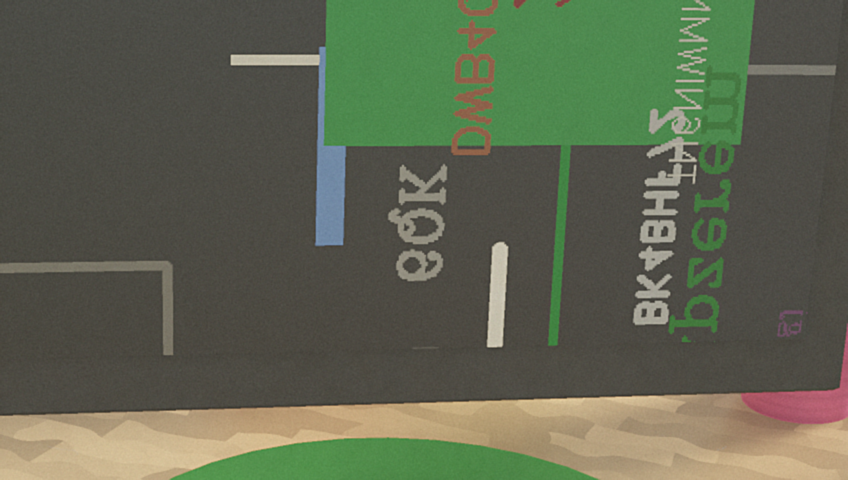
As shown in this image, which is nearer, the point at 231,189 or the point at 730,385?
the point at 231,189

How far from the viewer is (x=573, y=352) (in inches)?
12.74

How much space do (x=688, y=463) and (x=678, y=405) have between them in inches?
2.19

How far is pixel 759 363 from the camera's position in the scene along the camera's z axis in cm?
33.1

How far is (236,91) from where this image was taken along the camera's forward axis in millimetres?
296

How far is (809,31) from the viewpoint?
0.311m

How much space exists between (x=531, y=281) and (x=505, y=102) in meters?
0.036

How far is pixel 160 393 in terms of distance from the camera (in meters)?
0.312

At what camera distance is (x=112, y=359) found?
0.308 meters

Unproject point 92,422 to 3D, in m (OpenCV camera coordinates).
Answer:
(-0.128, 0.071, 0.643)

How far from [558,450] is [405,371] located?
1.067 feet

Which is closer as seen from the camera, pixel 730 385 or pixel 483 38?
pixel 483 38

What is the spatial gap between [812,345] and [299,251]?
0.105 metres

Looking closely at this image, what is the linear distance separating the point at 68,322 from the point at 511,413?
38.0cm

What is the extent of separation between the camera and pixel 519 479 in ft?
1.886

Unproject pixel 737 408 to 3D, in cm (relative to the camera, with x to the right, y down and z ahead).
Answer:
(12.9, 6.9, 68.0)

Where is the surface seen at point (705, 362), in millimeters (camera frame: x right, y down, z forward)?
(56, 24, 329)

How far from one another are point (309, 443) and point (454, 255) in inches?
11.34

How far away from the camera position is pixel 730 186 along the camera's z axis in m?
0.318

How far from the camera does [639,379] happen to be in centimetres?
32.8
